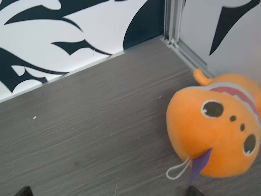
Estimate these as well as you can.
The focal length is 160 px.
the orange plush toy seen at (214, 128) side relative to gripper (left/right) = right
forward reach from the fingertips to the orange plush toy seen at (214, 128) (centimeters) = 9
